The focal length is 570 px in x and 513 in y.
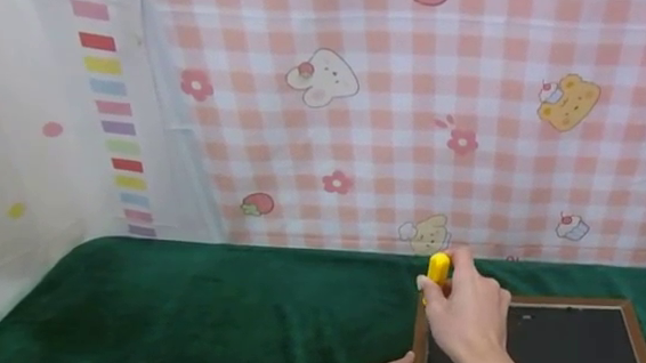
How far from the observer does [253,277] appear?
0.720 m

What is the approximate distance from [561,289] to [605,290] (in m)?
0.054

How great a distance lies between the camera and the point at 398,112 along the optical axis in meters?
0.637

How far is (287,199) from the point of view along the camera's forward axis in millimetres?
730

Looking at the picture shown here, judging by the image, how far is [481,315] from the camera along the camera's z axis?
43.2 cm

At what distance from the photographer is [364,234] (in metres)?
0.734

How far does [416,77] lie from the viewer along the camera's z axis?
612mm

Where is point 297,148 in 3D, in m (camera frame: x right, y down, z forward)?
(-0.027, -0.041, 0.685)

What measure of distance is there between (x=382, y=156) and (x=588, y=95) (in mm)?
244

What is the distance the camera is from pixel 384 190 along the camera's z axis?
693 millimetres

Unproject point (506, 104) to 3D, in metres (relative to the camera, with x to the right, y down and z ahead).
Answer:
(0.191, -0.093, 0.590)

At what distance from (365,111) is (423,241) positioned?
199mm

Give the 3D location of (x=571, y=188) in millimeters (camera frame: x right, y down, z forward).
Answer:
(283, 6, 619)

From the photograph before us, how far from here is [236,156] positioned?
0.706 m

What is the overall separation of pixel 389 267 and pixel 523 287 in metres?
0.169

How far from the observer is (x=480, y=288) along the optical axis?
17.74 inches
